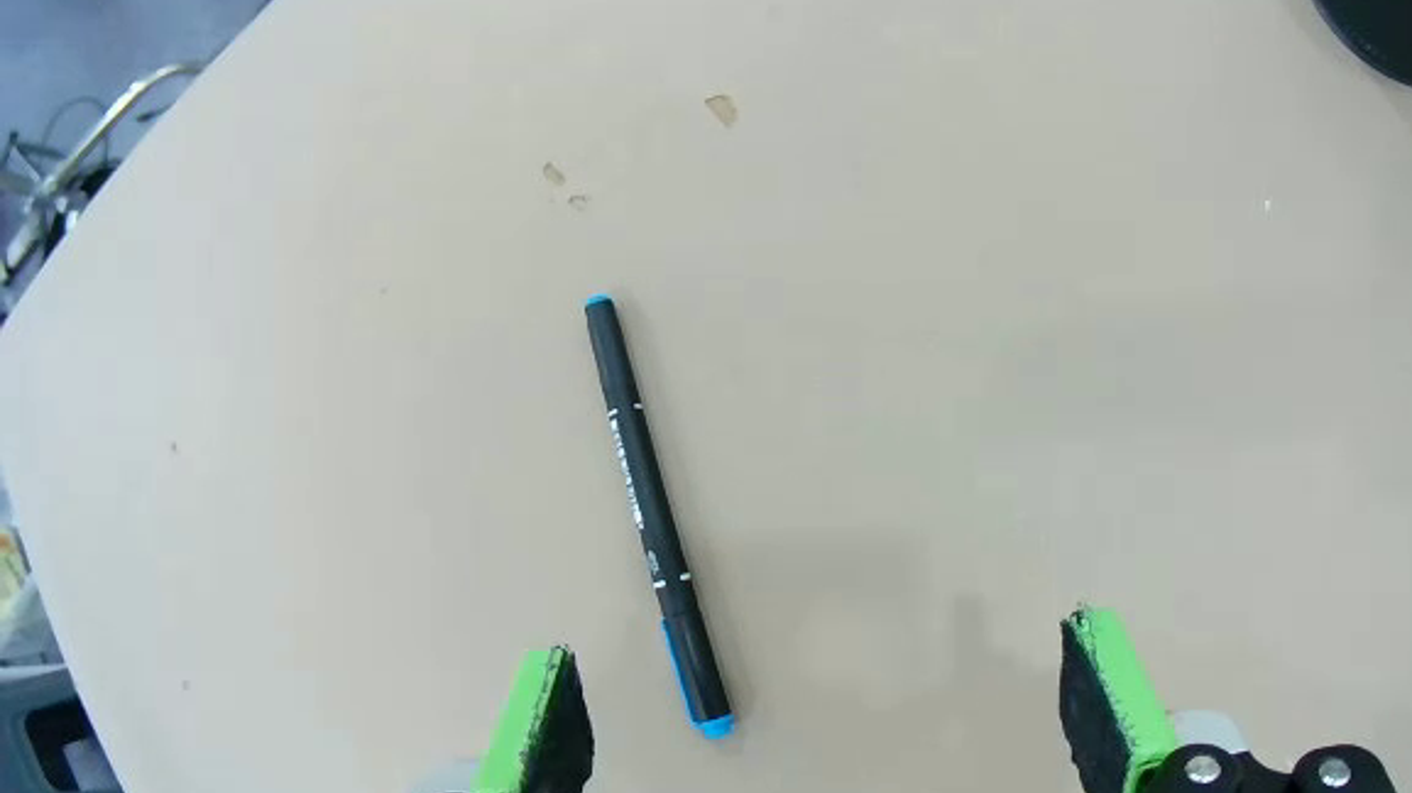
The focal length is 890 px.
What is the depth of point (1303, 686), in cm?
21.7
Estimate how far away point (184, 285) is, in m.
0.295
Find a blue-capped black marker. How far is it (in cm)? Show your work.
Position in the image: (688, 640)
Opposite edges: (590, 299), (716, 736)
Span in pixels = sqrt((716 - 590)**2 + (736 - 299)**2) = 455 px
Physical span ~ 13.0 cm
Distance = focal length * physical span / span in pixels = 890 * 13.0 / 455 = 25.4 cm
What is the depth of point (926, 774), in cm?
23.2
